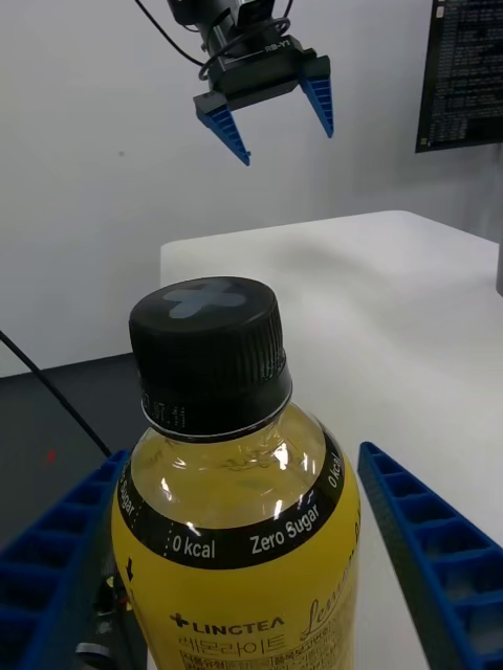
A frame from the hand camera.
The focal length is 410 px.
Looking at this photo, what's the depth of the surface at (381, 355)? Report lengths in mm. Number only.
441
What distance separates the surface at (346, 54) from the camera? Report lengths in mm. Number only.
1592
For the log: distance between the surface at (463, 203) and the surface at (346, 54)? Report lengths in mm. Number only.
890
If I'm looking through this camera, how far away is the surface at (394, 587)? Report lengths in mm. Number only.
222
